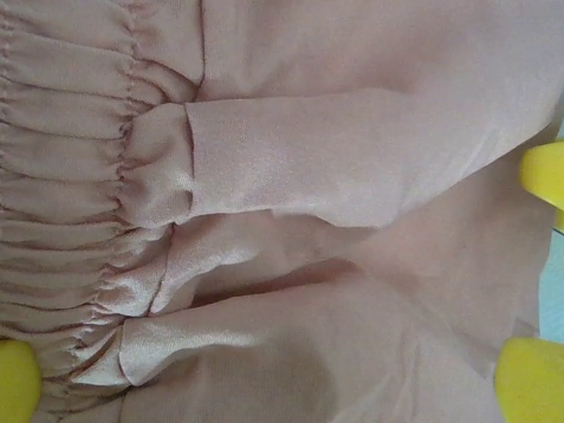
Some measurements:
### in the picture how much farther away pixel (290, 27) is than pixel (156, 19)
~0.8 inches

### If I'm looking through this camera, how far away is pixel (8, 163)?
~3.3 inches

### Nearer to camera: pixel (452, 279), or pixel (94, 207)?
pixel (94, 207)

